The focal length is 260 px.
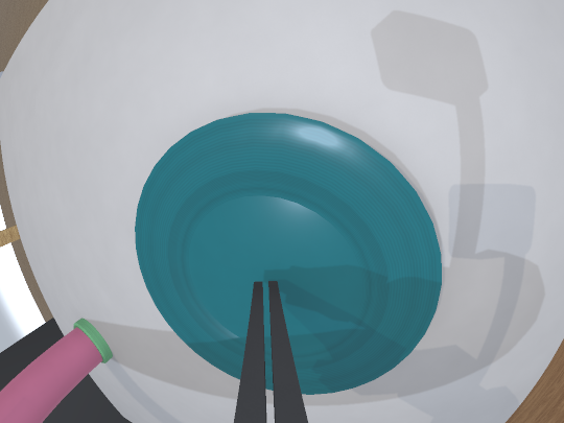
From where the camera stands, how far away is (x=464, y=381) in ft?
0.509

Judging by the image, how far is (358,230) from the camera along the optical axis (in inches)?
5.46

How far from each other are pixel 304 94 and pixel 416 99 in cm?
6.2

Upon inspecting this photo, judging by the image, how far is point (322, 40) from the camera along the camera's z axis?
0.119m

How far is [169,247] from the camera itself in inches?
7.15

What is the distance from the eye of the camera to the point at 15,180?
0.967ft

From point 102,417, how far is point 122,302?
1.248 metres

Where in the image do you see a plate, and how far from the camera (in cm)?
(295, 235), 15.5 cm

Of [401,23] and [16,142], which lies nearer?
[401,23]

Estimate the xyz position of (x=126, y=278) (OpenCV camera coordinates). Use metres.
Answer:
(-0.163, 0.072, 0.230)

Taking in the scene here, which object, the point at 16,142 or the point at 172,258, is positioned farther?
the point at 16,142

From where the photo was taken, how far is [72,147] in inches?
8.02

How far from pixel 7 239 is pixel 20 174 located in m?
0.984

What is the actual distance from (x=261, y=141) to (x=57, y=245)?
365mm

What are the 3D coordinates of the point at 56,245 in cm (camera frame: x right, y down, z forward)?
(-33.8, 5.6, 27.8)

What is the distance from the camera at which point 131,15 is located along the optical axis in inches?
5.58

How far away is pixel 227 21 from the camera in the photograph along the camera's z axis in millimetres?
128

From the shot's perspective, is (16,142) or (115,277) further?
(16,142)
